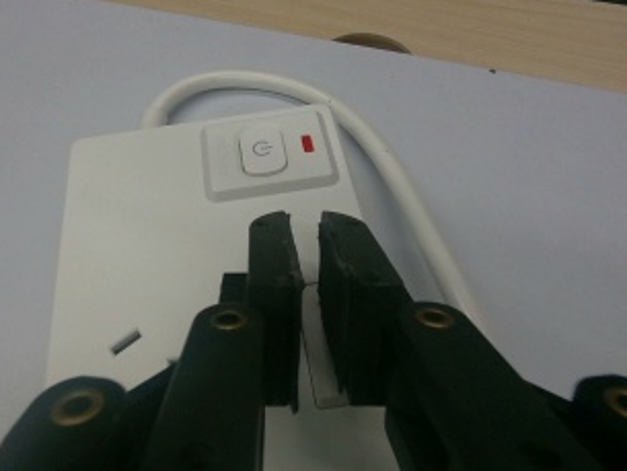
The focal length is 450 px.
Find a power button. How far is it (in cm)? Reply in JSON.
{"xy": [260, 138], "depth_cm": 13.5}
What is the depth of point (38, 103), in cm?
18.9
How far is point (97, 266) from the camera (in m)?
0.120
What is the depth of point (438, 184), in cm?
15.5
